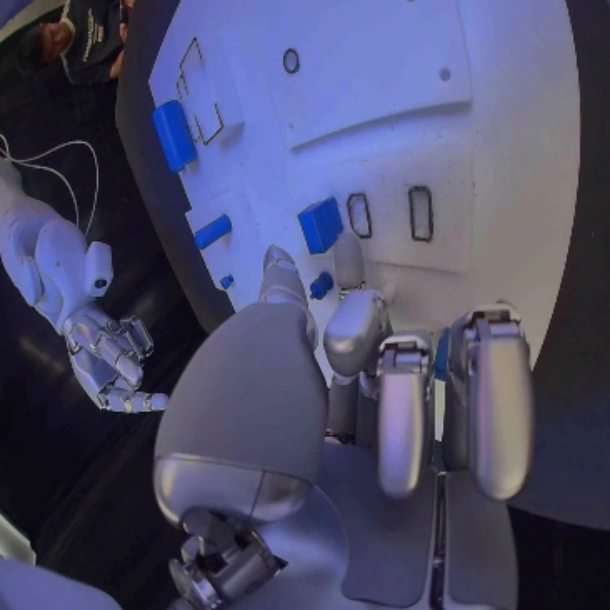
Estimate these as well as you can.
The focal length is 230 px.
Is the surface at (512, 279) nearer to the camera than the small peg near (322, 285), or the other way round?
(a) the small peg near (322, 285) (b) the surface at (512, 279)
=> b
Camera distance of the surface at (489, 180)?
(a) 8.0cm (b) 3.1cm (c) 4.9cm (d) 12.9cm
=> a
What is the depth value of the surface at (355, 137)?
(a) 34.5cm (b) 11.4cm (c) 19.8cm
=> b
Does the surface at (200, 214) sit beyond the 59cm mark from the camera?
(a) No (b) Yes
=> a
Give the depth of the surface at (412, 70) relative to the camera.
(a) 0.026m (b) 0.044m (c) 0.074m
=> c
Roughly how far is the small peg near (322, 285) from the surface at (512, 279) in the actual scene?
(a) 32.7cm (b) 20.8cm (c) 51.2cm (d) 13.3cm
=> d
